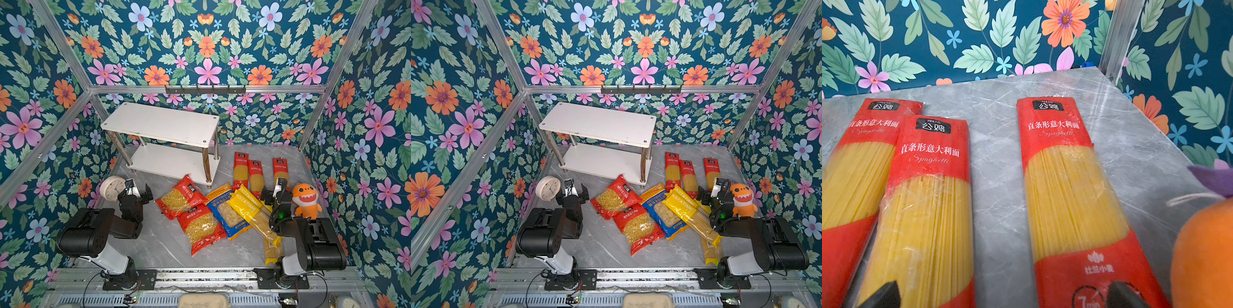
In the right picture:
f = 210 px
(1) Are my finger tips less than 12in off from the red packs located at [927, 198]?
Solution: Yes.
